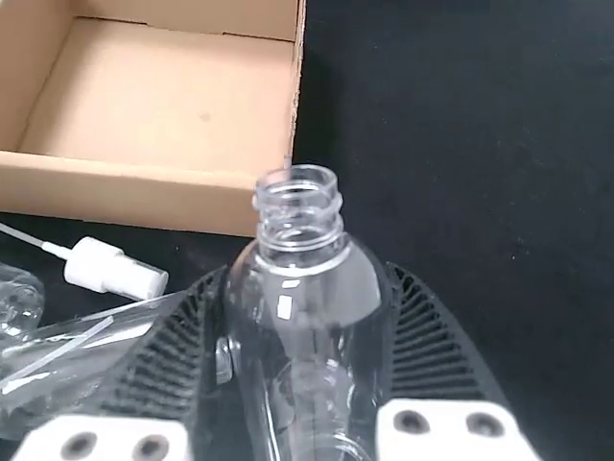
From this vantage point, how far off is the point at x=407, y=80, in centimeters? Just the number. 27.7
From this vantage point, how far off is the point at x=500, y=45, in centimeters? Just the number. 29.3
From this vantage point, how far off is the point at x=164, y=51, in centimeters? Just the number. 27.8
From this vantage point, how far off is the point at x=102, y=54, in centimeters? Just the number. 27.5
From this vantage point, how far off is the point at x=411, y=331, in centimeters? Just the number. 10.2
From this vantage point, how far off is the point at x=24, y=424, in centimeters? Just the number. 17.9
